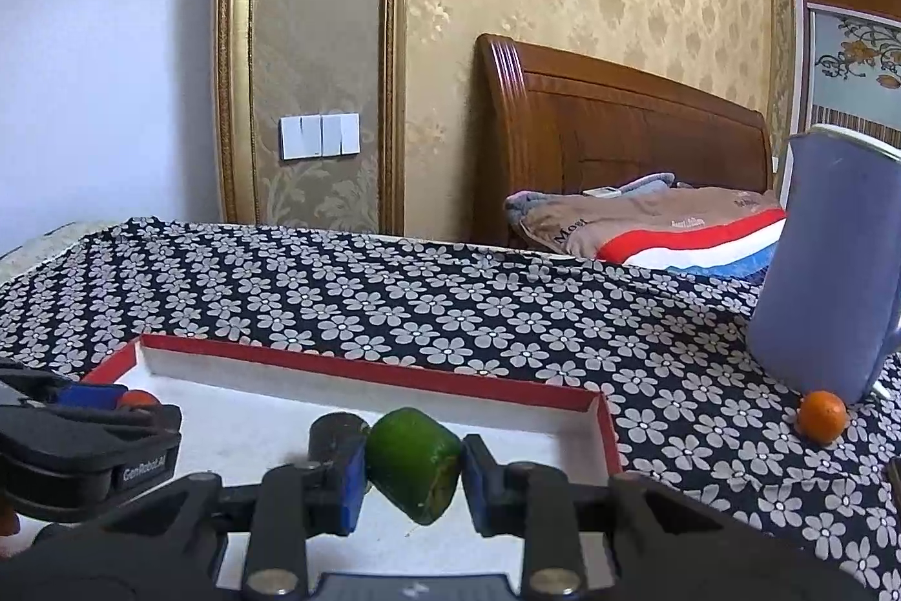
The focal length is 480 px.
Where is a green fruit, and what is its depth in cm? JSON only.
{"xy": [413, 458], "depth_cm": 12.8}
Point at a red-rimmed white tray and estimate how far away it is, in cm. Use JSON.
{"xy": [251, 402], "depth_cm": 30.2}
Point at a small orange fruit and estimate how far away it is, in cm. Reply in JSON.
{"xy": [821, 420], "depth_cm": 25.7}
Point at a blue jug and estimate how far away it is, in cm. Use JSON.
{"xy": [825, 321], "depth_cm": 30.0}
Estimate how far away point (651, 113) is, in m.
1.34
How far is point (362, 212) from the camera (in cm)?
109.1
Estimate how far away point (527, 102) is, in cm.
110.5
